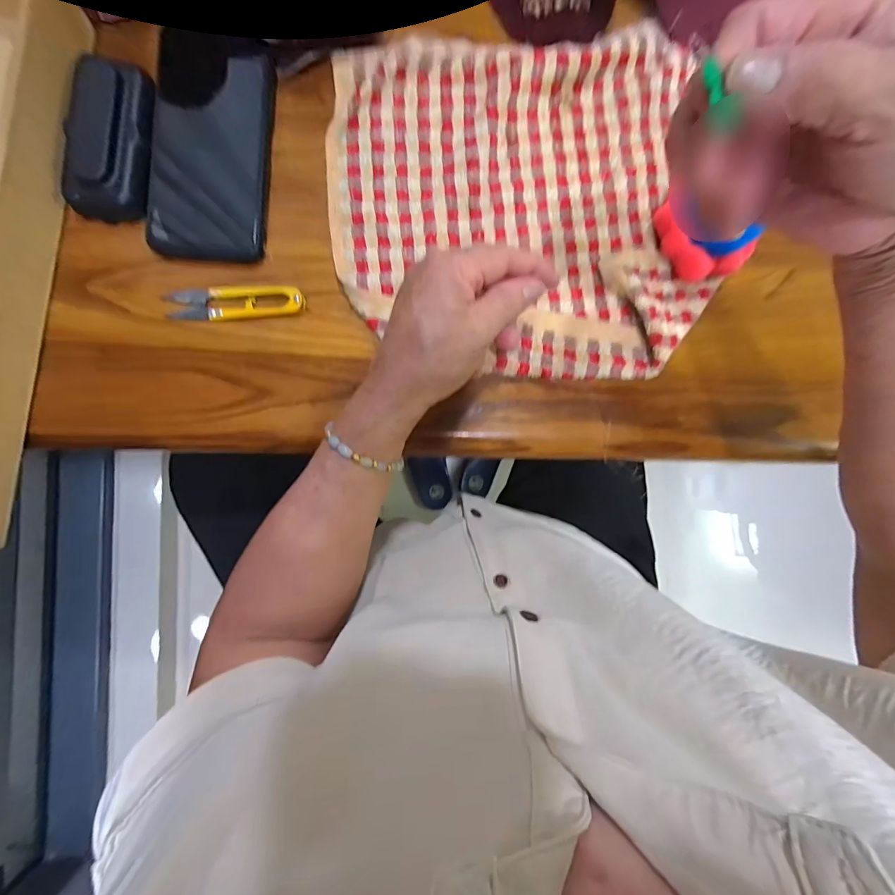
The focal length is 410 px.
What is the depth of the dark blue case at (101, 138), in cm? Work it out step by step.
Endpoints: (110, 58), (100, 221)
True size ≈ 11.3 cm
Apparent size = √((110 − 100)² + (221 − 58)²) = 163 px
Depth = focal length × true size ÷ apparent size = 410 × 11.3 ÷ 163 = 28.4 cm
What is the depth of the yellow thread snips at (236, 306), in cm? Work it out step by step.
Endpoints: (169, 314), (306, 302)
True size ≈ 9.9 cm
Apparent size = √((306 − 169)² + (314 − 302)²) = 138 px
Depth = focal length × true size ÷ apparent size = 410 × 9.9 ÷ 138 = 29.4 cm
